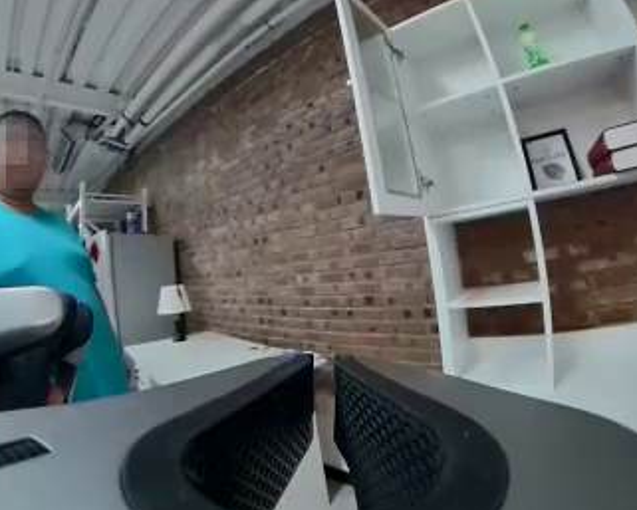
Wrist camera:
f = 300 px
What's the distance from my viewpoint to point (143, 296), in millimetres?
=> I'd estimate 2078 millimetres.
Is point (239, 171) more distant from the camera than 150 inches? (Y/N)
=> N
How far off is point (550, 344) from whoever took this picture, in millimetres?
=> Estimated at 649 millimetres.
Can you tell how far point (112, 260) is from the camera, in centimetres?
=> Its depth is about 192.1 centimetres.
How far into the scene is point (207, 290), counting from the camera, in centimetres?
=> It's 212.3 centimetres away.
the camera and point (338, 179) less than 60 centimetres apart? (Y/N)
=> N
